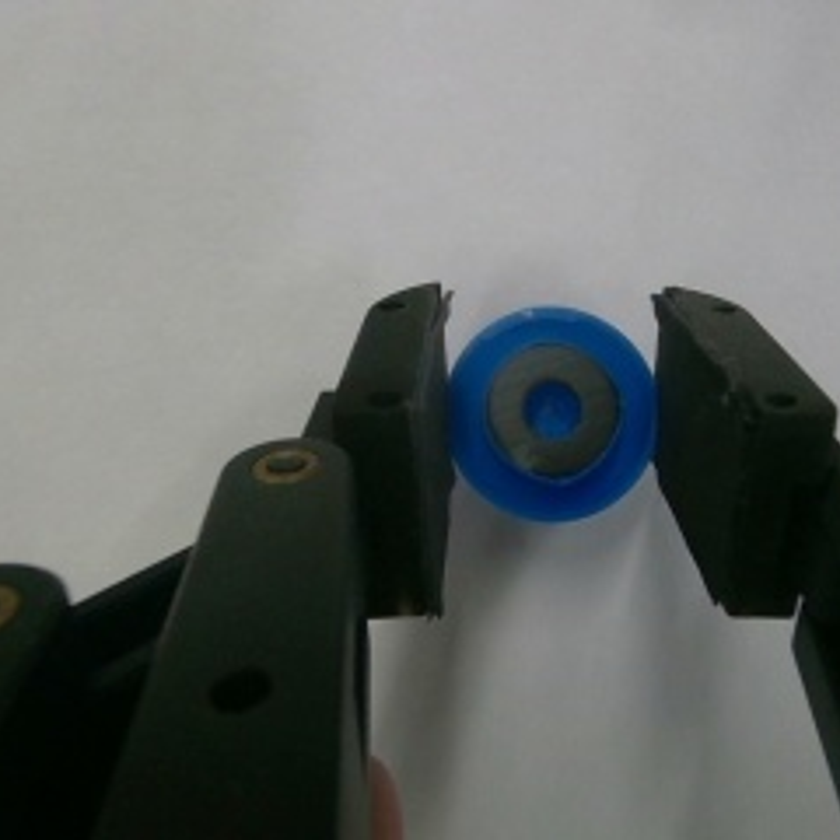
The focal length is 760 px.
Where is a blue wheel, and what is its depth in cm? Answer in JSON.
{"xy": [551, 376], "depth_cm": 9.8}
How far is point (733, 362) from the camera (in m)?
0.089
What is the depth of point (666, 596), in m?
0.124
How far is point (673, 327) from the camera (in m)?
0.102
